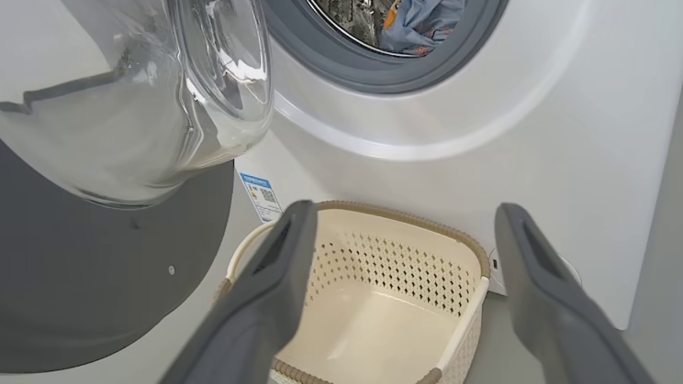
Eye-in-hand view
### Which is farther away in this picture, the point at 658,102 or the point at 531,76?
The point at 531,76

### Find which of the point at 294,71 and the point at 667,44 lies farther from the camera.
The point at 294,71

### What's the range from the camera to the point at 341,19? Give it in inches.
23.5 in

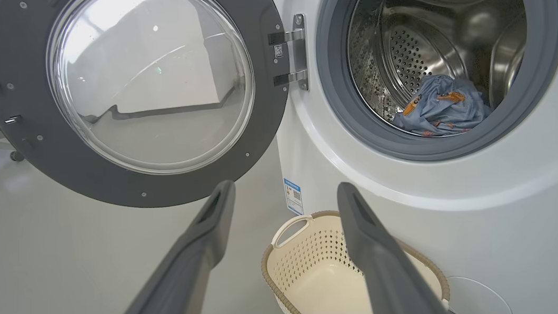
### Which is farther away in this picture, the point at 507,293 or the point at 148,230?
The point at 148,230

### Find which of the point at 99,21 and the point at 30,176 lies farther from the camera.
The point at 30,176

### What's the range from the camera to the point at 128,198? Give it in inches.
17.0 in

